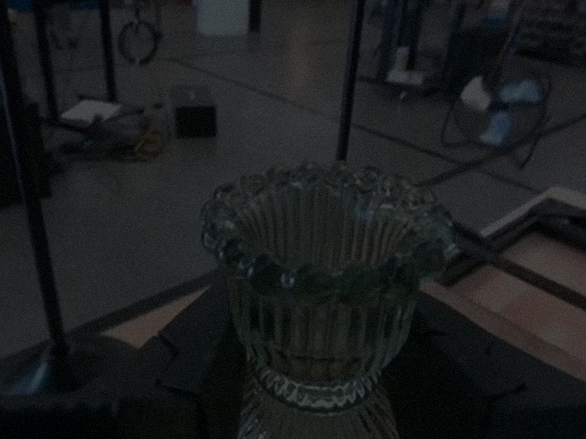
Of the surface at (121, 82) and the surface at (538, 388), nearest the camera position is the surface at (538, 388).
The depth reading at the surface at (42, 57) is nine feet.
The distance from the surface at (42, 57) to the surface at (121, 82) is three feet.
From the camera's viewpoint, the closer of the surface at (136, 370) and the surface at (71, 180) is the surface at (136, 370).
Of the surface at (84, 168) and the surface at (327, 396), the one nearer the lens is the surface at (327, 396).
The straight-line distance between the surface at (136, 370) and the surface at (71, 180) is nine feet.
